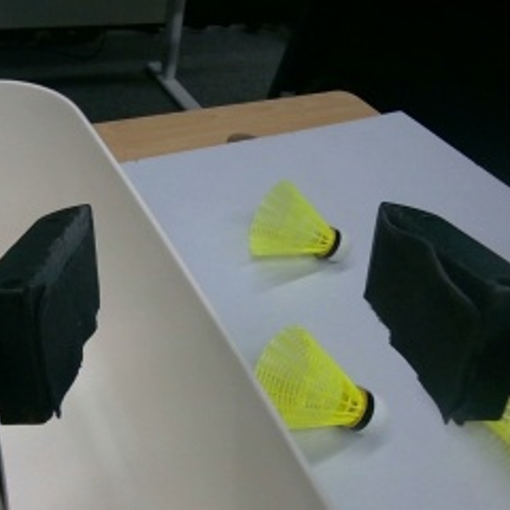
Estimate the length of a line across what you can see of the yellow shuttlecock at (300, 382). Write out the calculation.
Physical size ≈ 6.5 cm
Edges: (266, 349), (345, 425)
Size in pixels = √((345 − 266)² + (425 − 349)²) = 110 px
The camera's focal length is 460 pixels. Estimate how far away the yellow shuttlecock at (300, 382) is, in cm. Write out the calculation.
Distance from the camera = focal length × physical size ÷ size in pixels = 460 × 6.5 ÷ 110 = 27.2 cm
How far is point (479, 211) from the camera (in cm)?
49.5
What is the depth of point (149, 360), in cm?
21.2
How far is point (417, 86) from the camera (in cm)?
105.2
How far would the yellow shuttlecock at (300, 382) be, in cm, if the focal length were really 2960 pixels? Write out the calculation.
Distance from the camera = focal length × physical size ÷ size in pixels = 2960 × 6.5 ÷ 110 = 174.9 cm
